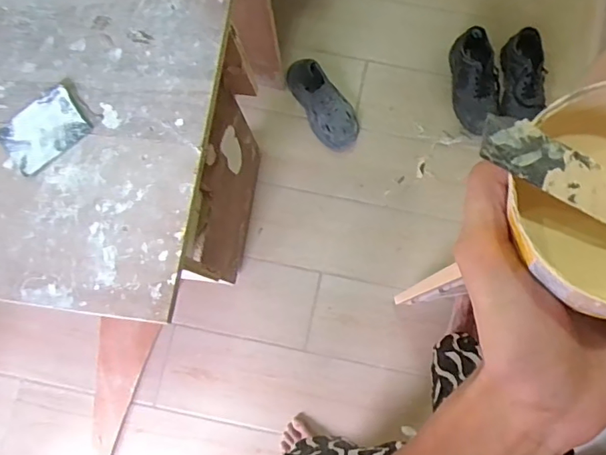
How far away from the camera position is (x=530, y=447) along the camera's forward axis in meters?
0.208

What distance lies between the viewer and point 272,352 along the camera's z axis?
126.6cm

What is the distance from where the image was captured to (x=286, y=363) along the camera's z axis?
125.8cm

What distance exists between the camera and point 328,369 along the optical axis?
124.2cm

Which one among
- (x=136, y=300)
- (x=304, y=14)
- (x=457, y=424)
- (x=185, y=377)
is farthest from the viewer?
(x=304, y=14)

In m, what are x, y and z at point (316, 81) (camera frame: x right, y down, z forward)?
(0.035, -0.377, 1.330)

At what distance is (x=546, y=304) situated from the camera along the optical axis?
19.6 centimetres

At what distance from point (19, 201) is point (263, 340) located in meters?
0.703

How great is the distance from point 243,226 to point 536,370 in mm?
1120

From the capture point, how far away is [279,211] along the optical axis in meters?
1.335

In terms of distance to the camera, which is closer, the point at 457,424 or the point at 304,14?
the point at 457,424

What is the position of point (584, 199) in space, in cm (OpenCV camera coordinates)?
(10.6, -1.0, 18.7)

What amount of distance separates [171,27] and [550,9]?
3.673 feet

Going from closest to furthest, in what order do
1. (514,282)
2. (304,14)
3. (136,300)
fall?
(514,282) → (136,300) → (304,14)

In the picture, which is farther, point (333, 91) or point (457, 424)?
point (333, 91)

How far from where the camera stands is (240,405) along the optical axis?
1.230 m

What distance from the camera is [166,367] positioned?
1259 millimetres

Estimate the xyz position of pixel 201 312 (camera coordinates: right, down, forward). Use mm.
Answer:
(-252, 212, 1294)

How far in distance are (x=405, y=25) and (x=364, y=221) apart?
0.566 metres

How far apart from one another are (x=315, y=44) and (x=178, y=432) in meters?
1.073

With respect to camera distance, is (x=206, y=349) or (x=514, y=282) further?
(x=206, y=349)

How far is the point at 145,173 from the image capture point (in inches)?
27.44

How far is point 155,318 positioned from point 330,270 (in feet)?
2.301
